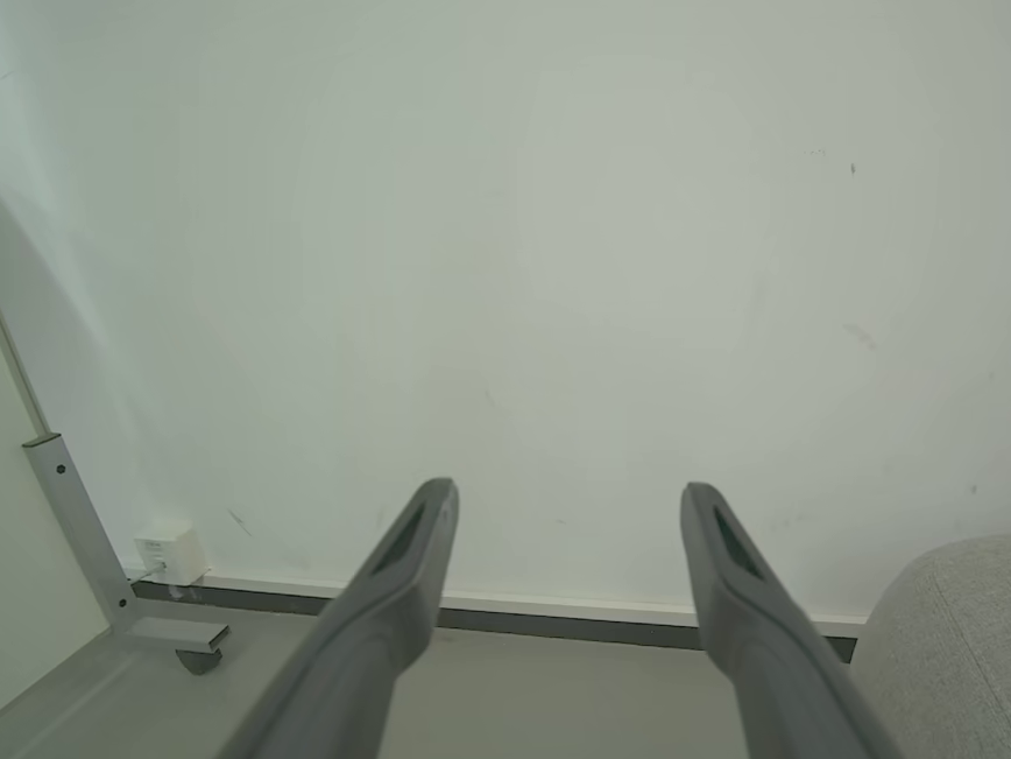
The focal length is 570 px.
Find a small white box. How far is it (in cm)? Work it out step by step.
Pixel: (171, 552)
Edge pixels: (158, 521), (185, 585)
Apparent span = √((185 − 158)² + (585 − 521)²) = 69 px
Physical span ≈ 11.5 cm
Distance = focal length × physical span / apparent span = 570 × 11.5 / 69 = 95.0 cm
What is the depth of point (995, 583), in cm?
36.4
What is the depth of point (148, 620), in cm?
86.3
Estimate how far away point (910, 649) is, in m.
0.377
